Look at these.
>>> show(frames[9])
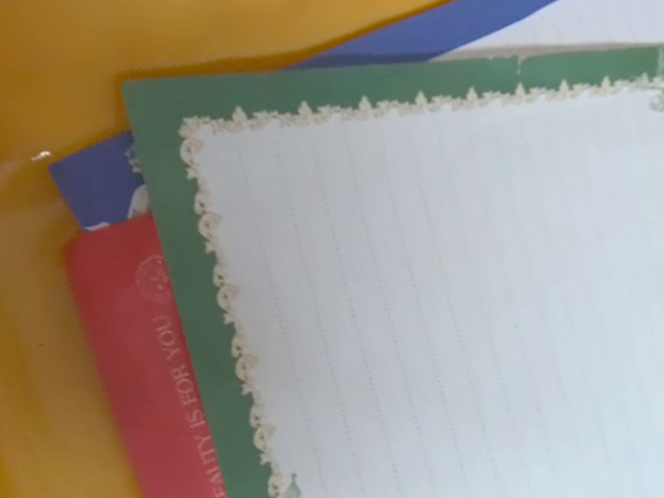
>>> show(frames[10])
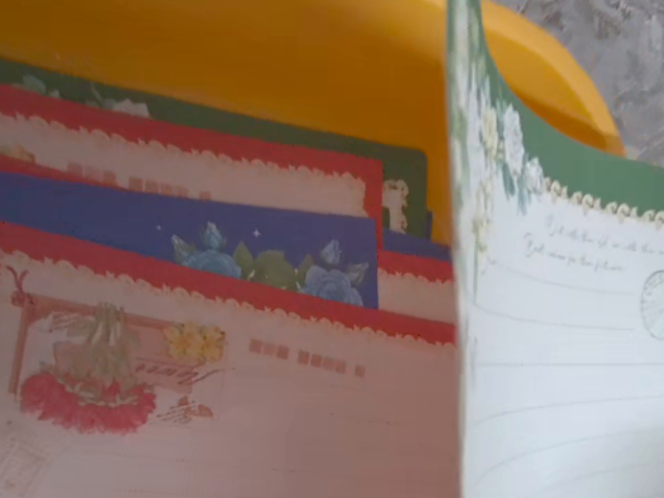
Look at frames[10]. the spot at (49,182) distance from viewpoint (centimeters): 20.2
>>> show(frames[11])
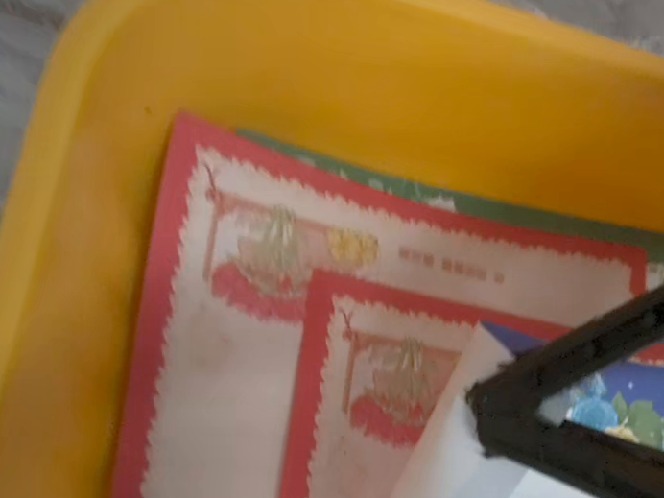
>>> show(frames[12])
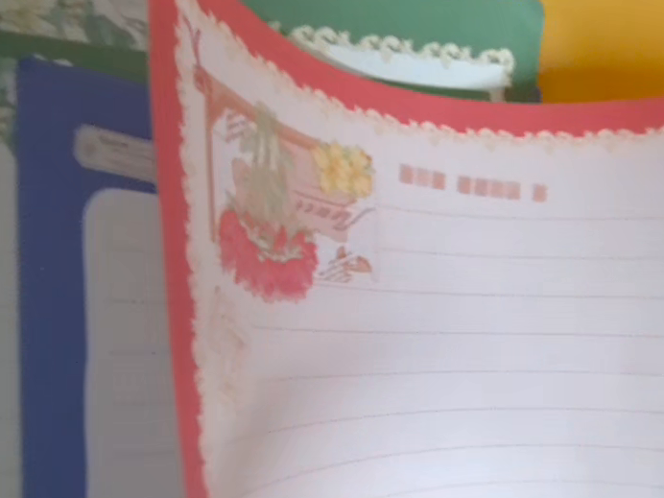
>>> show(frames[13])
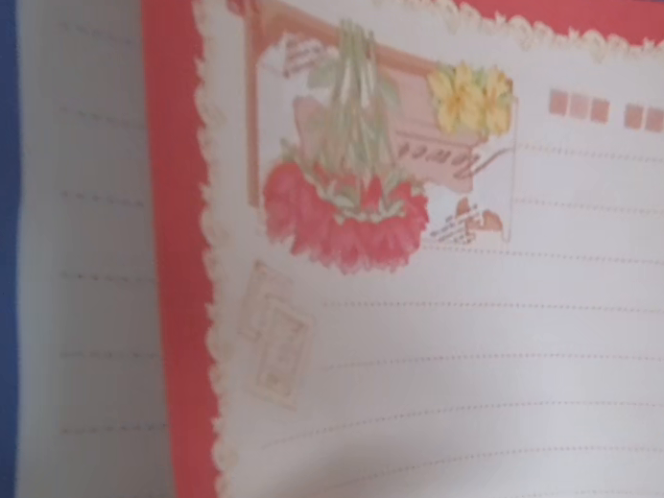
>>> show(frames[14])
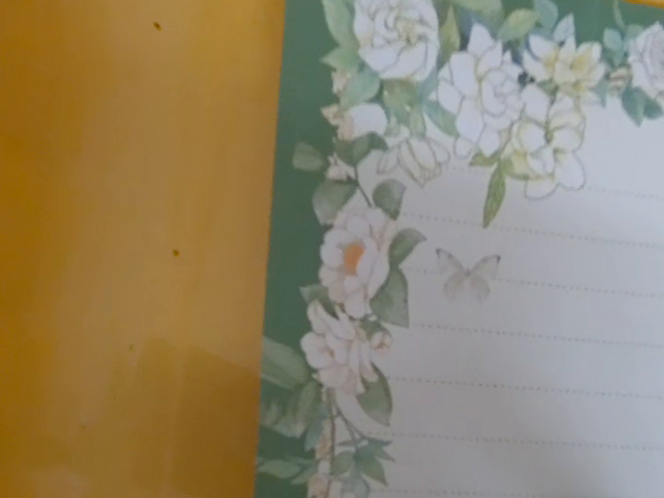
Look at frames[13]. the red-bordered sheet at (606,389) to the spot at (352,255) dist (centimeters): 5.6
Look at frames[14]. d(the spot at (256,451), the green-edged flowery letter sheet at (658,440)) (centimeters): 7.0
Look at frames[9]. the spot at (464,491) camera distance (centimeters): 15.5
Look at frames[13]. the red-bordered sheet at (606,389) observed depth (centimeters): 11.5
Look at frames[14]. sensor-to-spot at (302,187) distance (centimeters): 11.6
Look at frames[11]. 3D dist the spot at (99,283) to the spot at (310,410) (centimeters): 6.5
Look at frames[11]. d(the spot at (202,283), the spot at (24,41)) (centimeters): 9.1
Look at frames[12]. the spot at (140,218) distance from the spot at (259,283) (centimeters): 2.4
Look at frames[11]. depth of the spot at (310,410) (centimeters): 19.7
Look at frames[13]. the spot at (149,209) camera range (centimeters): 9.2
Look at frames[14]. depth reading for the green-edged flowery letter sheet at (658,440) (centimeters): 10.3
